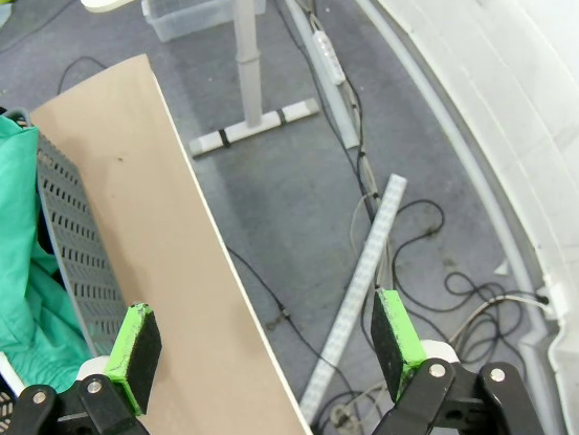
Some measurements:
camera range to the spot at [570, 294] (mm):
1078
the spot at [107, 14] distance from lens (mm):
1522
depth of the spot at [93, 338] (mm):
262
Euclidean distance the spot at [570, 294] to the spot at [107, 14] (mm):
2304
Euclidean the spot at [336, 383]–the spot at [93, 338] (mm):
1091
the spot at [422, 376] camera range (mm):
87
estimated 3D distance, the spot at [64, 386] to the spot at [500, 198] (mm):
1471
